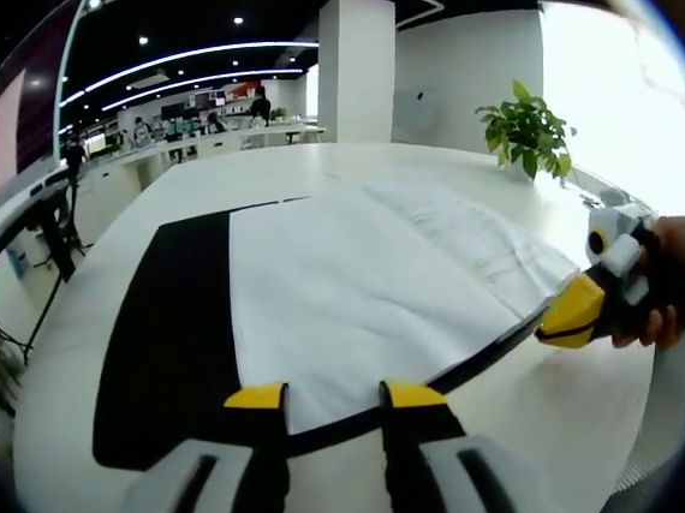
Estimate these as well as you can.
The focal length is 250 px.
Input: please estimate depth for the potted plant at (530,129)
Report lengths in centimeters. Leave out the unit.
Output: 60.2
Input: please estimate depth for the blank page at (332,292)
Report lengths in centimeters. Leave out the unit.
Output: 18.2
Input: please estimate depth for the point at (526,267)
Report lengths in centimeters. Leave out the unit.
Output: 20.4
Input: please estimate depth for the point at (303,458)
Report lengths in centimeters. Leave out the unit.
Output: 8.8
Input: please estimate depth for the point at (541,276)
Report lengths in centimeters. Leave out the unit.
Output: 19.1
